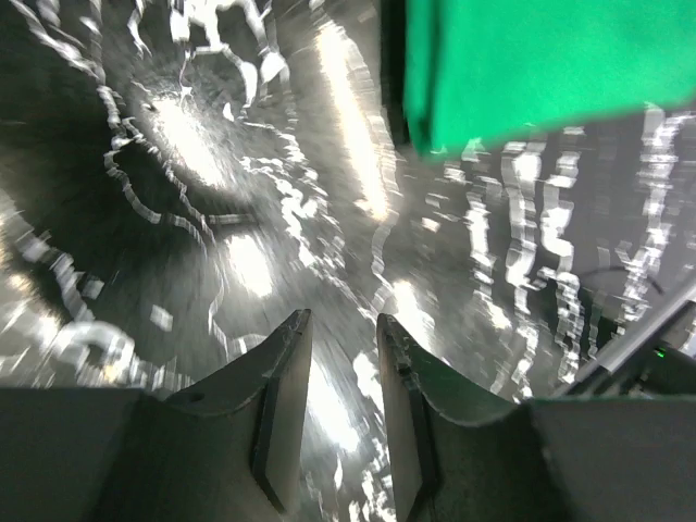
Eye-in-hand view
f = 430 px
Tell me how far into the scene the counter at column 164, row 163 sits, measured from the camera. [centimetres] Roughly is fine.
15 cm, roughly.
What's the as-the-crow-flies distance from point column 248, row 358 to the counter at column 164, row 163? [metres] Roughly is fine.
roughly 0.09 m
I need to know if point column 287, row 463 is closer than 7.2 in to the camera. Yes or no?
yes
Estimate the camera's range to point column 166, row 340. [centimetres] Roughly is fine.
18 cm, roughly.
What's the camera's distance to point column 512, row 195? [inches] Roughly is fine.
The camera is 10 in from point column 512, row 195.
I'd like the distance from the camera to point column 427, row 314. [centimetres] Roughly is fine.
The depth is 26 cm.
